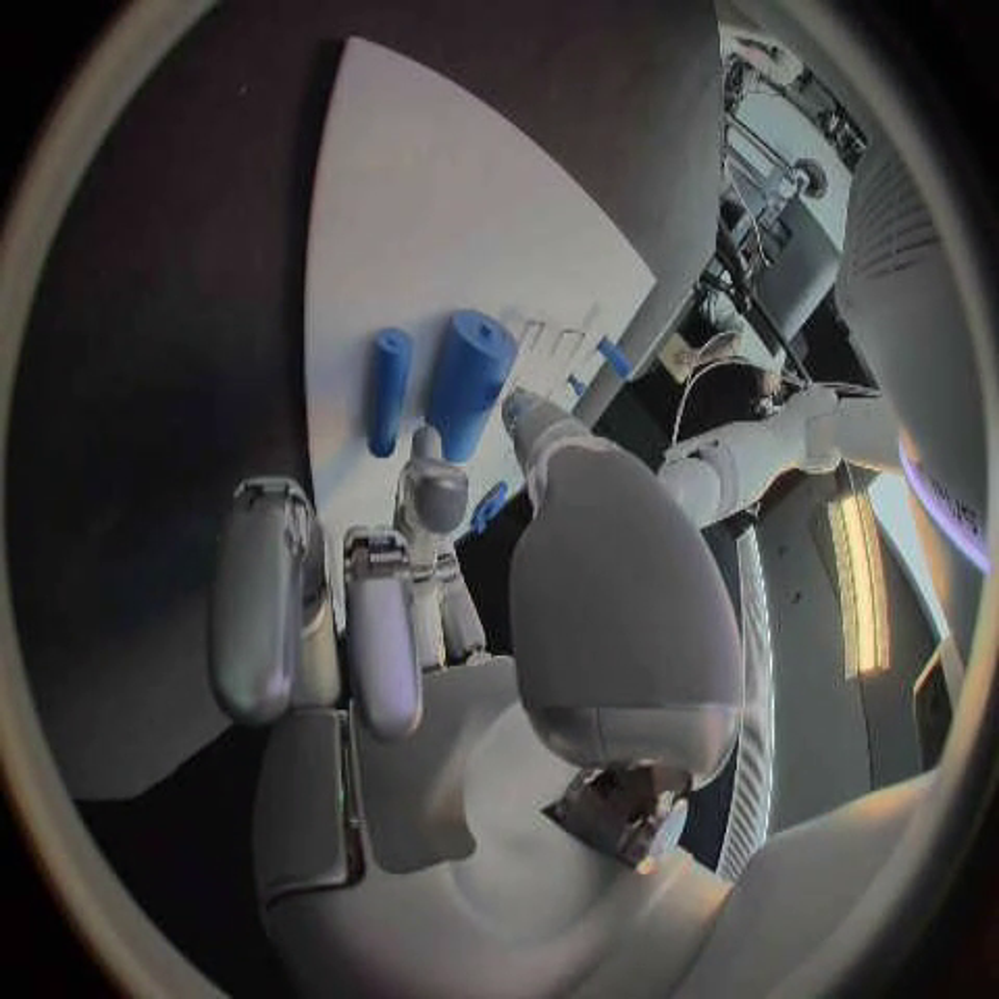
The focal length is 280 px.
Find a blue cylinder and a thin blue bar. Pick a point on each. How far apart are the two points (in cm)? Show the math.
Blue cylinder: pixel (467, 379), depth ≈ 11.7 cm
Thin blue bar: pixel (392, 388), depth ≈ 10.1 cm
Offset in the image plane ≈ 2.9 cm
Depth offset = 11.7 - 10.1 = 1.6 cm
Distance = √(offset in the image plane² + depth offset²) = √(2.9² + 1.6²) = 3.3 cm
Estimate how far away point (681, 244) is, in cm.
26.1
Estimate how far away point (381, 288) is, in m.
0.085
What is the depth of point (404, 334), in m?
0.099
